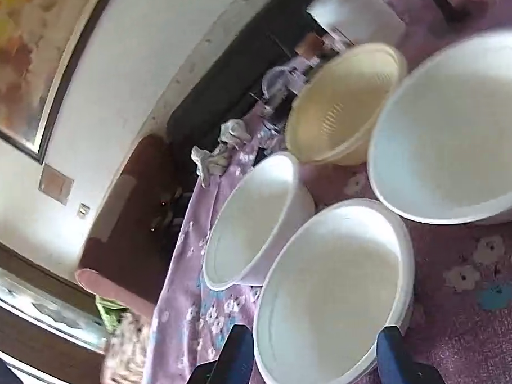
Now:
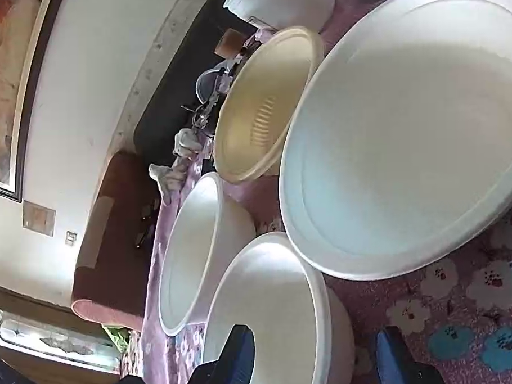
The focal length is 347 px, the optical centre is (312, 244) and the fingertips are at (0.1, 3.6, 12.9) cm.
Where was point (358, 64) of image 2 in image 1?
[440, 81]
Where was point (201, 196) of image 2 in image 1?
[269, 171]
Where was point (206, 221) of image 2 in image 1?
[272, 193]
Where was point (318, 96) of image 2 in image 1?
[406, 100]
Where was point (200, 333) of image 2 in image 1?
[240, 298]
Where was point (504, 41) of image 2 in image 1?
out of view
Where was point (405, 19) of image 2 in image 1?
[482, 55]
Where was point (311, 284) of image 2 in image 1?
[397, 234]
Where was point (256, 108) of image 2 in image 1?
[328, 107]
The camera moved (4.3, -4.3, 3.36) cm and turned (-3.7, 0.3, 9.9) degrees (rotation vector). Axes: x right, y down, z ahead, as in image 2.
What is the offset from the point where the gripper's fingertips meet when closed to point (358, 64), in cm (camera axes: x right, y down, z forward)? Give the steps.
Same point in image 1: (440, 81)
Lens distortion: too large to triangulate
Depth ≈ 18.1 cm
Right of the camera ≈ 2.6 cm
Down from the camera ≈ -10.5 cm
Offset = (right, down, depth) - fingertips = (2.6, -10.5, 18.1) - (0.1, 3.6, 12.9) = (2.5, -14.1, 5.2) cm
If I closed now, would that point be between the fingertips? no
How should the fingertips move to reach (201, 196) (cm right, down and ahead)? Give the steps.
Same point in image 1: (269, 171)
Lens distortion: small
Without the rotation = (269, 171) rotated by (3.7, -0.3, -9.9) degrees = (252, 156)
Disparity in x = 252 - 201 = 51 px
Pixels from centre = 252 - 312 = -60 px
Depth = (focal length · move right - pixels from centre · move ahead) / disparity = (347 · 4.3 - (-60) · 3.36) / 51 = (1492.1 - (-201.6)) / 51 = 1693.7 / 51 = 33.2 cm
Right of the camera ≈ -11.1 cm
Down from the camera ≈ -4.8 cm
Offset = (right, down, depth) - fingertips = (-11.1, -4.8, 33.2) - (0.1, 3.6, 12.9) = (-11.2, -8.4, 20.3) cm
If I closed now, would that point be between the fingertips? no
